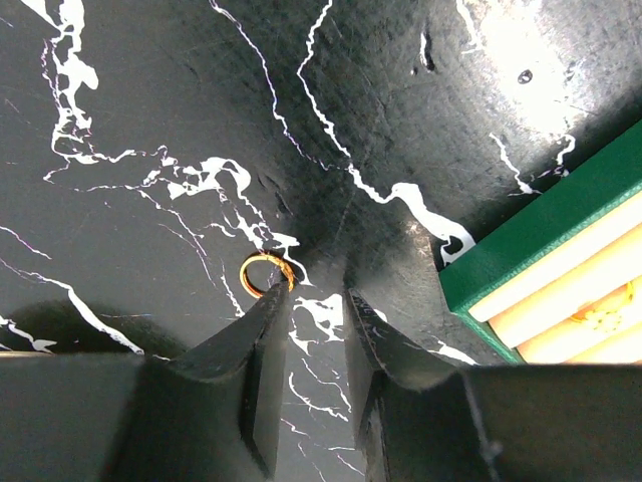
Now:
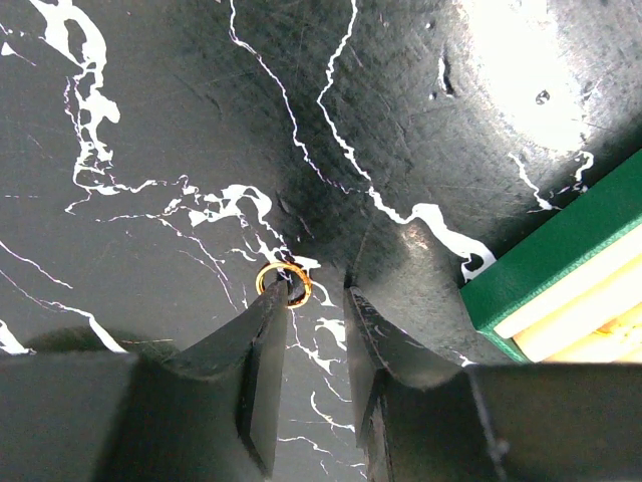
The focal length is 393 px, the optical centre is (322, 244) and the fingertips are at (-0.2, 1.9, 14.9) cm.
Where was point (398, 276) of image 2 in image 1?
[377, 257]
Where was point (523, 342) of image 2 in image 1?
[498, 327]
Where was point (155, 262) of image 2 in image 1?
[134, 235]
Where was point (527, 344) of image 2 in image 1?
[502, 329]
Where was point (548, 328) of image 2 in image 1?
[523, 313]
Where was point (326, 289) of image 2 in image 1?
[304, 268]
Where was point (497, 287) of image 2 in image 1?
[474, 270]
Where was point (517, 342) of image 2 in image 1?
[492, 326]
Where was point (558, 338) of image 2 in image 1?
[533, 324]
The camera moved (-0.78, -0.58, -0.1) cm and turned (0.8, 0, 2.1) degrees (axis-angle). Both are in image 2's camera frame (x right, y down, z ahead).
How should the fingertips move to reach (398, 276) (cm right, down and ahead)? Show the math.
Match in image 1: (377, 257)
Lens distortion: small
Corrected for the turn = (377, 257) rotated by (-0.8, 0, -2.1) degrees = (378, 260)
Shift in x = 378 − 398 = -20 px
Pixels from centre = 378 − 322 = 56 px
Depth = (focal length × move right − pixels from centre × move ahead) / shift = (393 × (-0.78) − 56 × (-0.1)) / (-20) = (-306.54 − (-5.6)) / (-20) = -300.94 / (-20) = 15.0 cm
Right of the camera = (x − centre x) × depth / focal length = (398 − 322) × 15.0 / 393 = 2.9 cm
Down from the camera = (y − centre y) × depth / focal length = (276 − 244) × 15.0 / 393 = 1.2 cm
Offset = (right, down, depth) − fingertips = (2.9, 1.2, 15.0) − (-0.2, 1.9, 14.9) = (3.1, -0.7, 0.1) cm
Would the fingertips close on that exact spot? maybe
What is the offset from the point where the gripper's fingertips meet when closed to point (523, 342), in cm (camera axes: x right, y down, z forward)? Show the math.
Match in image 1: (498, 327)
Lens distortion: small
Corrected for the turn = (498, 327) rotated by (-0.8, 0, -2.1) degrees = (502, 326)
Shift in x = 502 − 523 = -21 px
Pixels from centre = 502 − 322 = 180 px
Depth = (focal length × move right − pixels from centre × move ahead) / shift = (393 × (-0.78) − 180 × (-0.1)) / (-21) = (-306.54 − (-18)) / (-21) = -288.54 / (-21) = 13.7 cm
Right of the camera = (x − centre x) × depth / focal length = (523 − 322) × 13.7 / 393 = 7.0 cm
Down from the camera = (y − centre y) × depth / focal length = (342 − 244) × 13.7 / 393 = 3.4 cm
Offset = (right, down, depth) − fingertips = (7.0, 3.4, 13.7) − (-0.2, 1.9, 14.9) = (7.2, 1.5, -1.2) cm
Would the fingertips close on that exact spot? no
